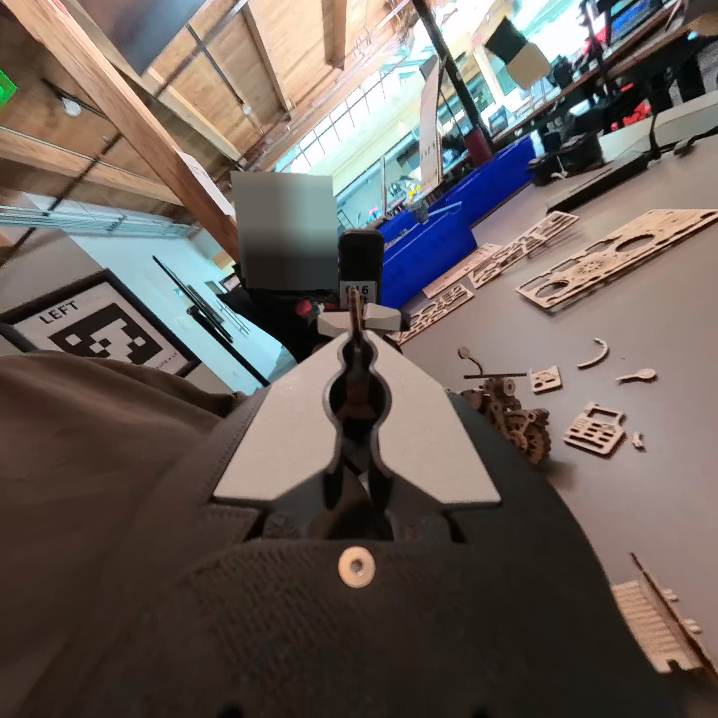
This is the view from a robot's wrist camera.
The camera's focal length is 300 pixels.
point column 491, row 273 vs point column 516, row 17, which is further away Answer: Point column 516, row 17.
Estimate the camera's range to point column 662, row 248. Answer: Roughly 0.291 m.
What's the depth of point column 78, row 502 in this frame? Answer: Roughly 0.225 m.
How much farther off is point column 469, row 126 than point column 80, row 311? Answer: Roughly 3.677 m.
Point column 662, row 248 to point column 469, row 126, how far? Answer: Roughly 5.360 m.
